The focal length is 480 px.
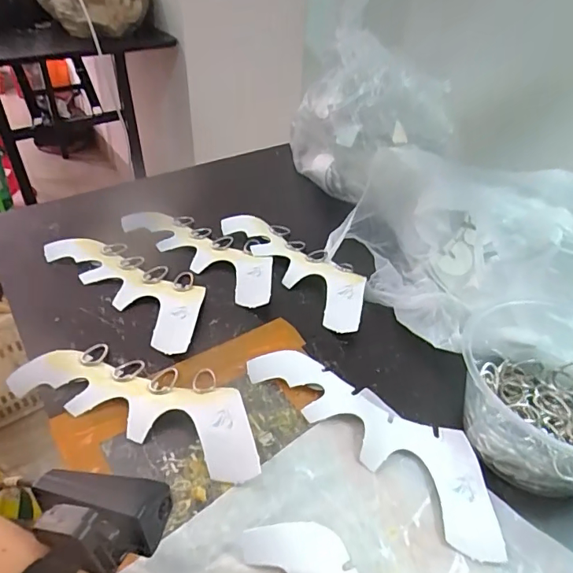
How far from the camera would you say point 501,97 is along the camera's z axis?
975 millimetres

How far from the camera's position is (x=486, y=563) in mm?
309

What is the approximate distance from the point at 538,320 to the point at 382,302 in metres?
0.14

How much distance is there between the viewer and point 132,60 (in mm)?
1226

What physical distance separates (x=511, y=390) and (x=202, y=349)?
0.27 m

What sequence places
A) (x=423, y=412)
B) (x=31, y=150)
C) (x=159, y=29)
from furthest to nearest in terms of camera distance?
(x=31, y=150) → (x=159, y=29) → (x=423, y=412)

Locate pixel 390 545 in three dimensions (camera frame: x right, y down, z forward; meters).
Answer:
(0.068, 0.170, 0.313)

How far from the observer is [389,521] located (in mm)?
325

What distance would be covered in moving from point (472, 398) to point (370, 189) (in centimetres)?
29.1

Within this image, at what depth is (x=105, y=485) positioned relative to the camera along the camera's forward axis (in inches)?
10.27

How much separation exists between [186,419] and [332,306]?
18.3cm

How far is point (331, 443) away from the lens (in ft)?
1.21

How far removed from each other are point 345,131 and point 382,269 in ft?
0.65

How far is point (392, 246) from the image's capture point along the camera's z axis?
574mm

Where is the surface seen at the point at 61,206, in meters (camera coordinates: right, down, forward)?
(-0.281, -0.100, 0.600)

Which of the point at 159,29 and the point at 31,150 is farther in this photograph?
the point at 31,150

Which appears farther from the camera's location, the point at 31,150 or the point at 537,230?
the point at 31,150

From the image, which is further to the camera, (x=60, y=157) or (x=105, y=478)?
(x=60, y=157)

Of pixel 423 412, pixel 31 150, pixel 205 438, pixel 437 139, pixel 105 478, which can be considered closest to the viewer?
pixel 105 478

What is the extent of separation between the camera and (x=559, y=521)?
1.102 feet

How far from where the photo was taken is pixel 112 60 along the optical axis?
123.6 centimetres

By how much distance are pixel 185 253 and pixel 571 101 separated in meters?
0.88

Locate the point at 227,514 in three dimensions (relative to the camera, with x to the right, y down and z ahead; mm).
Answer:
(-39, 153, 322)
